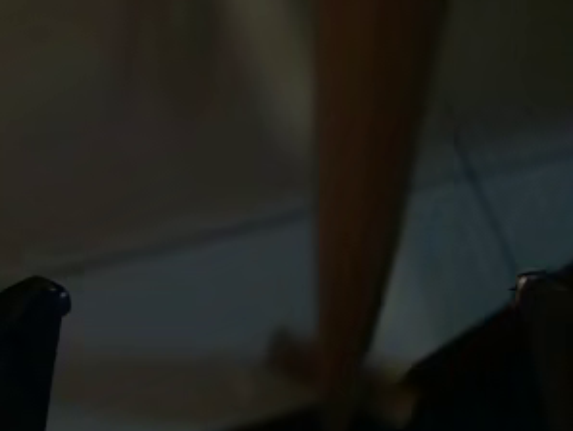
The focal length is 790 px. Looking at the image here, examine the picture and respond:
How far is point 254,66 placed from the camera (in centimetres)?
88.7

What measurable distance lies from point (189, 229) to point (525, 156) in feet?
1.262

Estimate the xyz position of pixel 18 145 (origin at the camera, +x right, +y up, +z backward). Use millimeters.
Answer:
(-288, 76, -811)

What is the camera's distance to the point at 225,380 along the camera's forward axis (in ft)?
2.494

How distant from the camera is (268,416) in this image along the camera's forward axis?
29.57 inches

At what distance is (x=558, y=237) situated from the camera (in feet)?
2.818

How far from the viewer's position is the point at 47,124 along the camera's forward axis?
82.5 centimetres

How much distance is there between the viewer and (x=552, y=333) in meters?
0.103

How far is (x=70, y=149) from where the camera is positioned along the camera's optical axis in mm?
818

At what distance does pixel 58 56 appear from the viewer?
853 mm

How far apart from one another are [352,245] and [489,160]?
535mm

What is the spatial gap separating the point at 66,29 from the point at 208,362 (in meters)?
0.410

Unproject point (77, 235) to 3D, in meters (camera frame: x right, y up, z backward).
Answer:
(-0.215, -0.021, -0.788)

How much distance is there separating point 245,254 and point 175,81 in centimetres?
21.5

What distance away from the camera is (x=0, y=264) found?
0.765 metres

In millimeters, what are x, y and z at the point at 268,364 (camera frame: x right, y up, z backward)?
(-19, -146, -770)

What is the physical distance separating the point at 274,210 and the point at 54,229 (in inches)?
9.05
